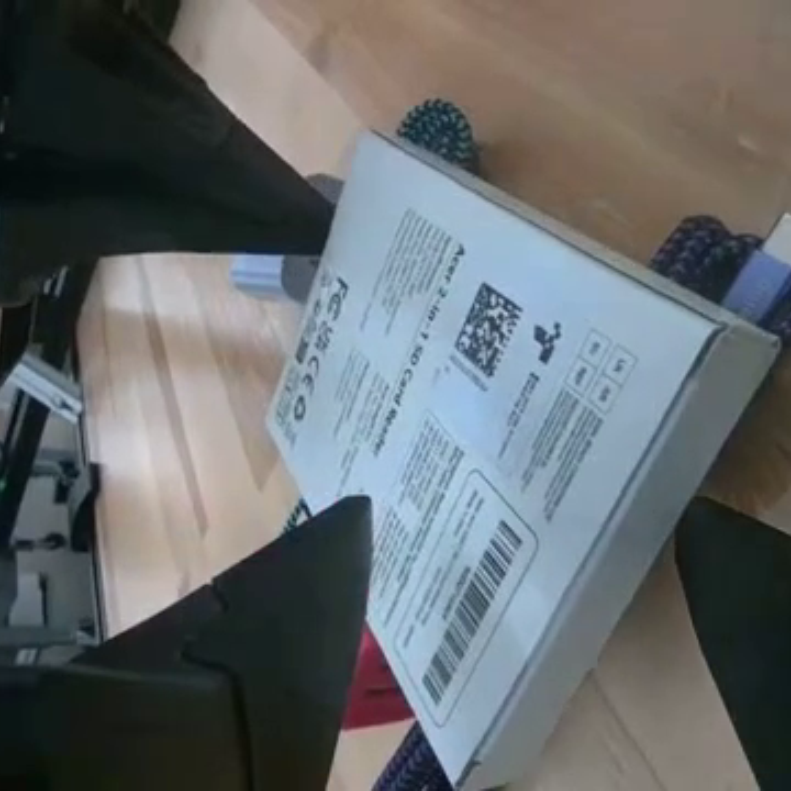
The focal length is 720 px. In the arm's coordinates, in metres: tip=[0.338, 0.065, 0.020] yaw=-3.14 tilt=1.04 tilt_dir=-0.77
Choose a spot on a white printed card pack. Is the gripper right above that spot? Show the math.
White printed card pack: pixel (502, 442)
Where the gripper would land: (529, 523)
Error right in the picture ≈ -0.002 m
Error up in the picture ≈ 0.013 m
Picture right, in the arm's axes = (cos(yaw), sin(yaw)) = (cos(-3.14), sin(-3.14)) = (-1.000, -0.002)
Picture up, in the arm's axes = (-sin(yaw), cos(yaw)) = (0.002, -1.000)
Move = error right × picture right + error up × picture up = -0.002 × (-1.000, -0.002) + 0.013 × (0.002, -1.000) = (0.002, -0.013) m
Target = tip + move = (0.338, 0.065) + (0.002, -0.013) = (0.340, 0.052) m
Length of the move = √(0.002² + (-0.013)²) = 0.013 m
Lined up (within 0.02 m)? 0.013 < 0.02, so yes
